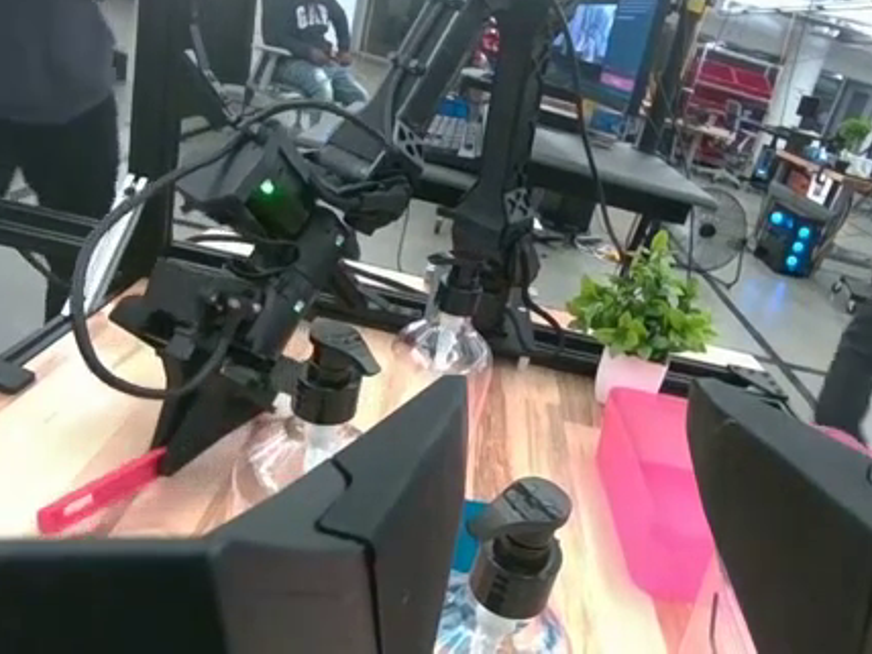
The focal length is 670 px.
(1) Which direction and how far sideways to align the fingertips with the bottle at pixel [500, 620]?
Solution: 1.6 cm to the left
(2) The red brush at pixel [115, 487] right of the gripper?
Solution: no
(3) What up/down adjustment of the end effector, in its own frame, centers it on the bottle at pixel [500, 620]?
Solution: 13.5 cm down
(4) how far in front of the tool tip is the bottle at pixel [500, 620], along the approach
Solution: 8.2 cm
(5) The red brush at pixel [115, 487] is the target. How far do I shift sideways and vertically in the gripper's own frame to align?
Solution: 26.4 cm to the left, then 20.7 cm down
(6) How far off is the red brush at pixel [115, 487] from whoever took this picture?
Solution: 41.7 cm
